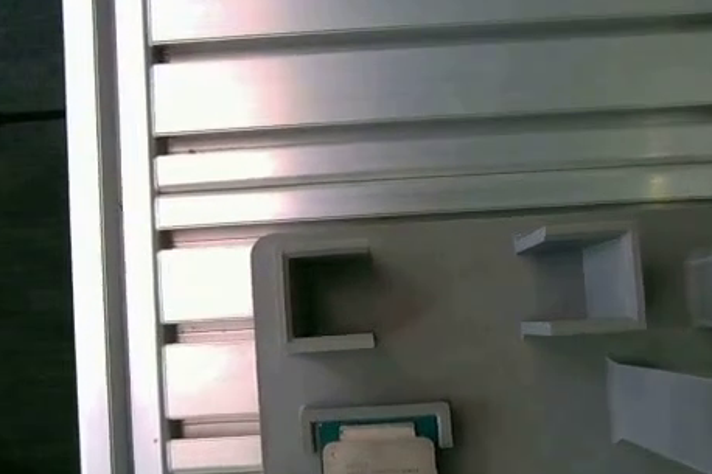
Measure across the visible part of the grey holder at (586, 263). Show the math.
Real size: about 3.7 cm
Edges: (576, 225), (584, 333)
Size in pixels = sqrt((584 - 576)^2 + (333 - 225)^2) = 108 px
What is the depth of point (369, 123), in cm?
26.0
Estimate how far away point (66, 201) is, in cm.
112.5
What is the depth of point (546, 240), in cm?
21.6
